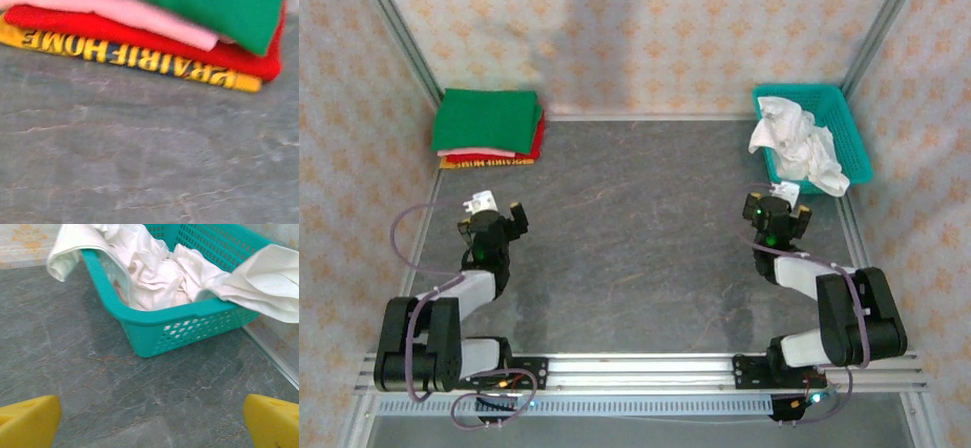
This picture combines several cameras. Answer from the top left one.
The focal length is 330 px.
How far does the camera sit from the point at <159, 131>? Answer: It's about 261 millimetres away.
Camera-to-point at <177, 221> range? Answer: 206 millimetres from the camera.
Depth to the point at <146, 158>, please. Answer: Roughly 241 millimetres.
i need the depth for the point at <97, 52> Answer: I'd say 311 millimetres.
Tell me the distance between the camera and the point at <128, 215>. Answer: 206 millimetres, roughly.
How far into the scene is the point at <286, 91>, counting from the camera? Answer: Somewhere near 311 millimetres.
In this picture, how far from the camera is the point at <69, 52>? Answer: It's 316 millimetres away.
